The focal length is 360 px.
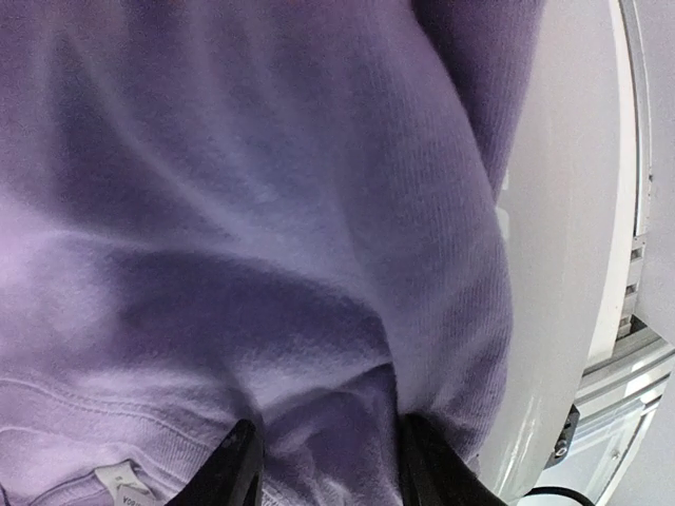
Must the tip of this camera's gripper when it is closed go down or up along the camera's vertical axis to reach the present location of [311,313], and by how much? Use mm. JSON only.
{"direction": "up", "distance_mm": 36}

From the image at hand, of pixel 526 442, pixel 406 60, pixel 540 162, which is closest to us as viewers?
pixel 406 60

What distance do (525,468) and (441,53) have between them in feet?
0.87

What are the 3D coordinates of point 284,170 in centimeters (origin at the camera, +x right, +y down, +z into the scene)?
(-1.0, -1.8, 7.8)

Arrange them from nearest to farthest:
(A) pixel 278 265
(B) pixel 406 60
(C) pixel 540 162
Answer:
(B) pixel 406 60, (A) pixel 278 265, (C) pixel 540 162

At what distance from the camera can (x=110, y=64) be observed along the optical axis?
67 mm

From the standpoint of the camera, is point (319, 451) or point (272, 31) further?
point (319, 451)

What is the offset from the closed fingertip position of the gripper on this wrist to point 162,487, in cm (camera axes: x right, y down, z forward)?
(-6.4, 3.8, 1.5)

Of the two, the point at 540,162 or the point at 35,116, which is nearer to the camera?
the point at 35,116

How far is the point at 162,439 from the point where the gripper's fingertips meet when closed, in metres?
0.05

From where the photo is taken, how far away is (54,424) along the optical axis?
0.09 m

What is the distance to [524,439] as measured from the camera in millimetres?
190

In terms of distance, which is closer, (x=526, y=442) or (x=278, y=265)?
(x=278, y=265)

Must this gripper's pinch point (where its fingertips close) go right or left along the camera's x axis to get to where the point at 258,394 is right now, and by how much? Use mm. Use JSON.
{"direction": "left", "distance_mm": 20}

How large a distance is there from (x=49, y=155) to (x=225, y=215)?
0.05 meters

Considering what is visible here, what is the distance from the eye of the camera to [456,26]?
2.55 inches

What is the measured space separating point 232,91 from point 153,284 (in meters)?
0.05

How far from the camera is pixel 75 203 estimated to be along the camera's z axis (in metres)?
0.08

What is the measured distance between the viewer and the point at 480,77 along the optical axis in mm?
69

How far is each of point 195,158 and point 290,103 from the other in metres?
0.03

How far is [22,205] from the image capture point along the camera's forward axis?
72 millimetres

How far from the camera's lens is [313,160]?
2.97 inches

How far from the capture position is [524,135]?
0.12 m

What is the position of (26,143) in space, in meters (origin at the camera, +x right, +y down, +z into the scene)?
(-0.077, -0.028, 0.067)

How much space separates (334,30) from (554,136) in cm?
11.3

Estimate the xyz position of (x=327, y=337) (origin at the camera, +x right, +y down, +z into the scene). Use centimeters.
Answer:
(-0.1, 2.1, 8.9)

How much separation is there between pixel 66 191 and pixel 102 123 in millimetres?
19
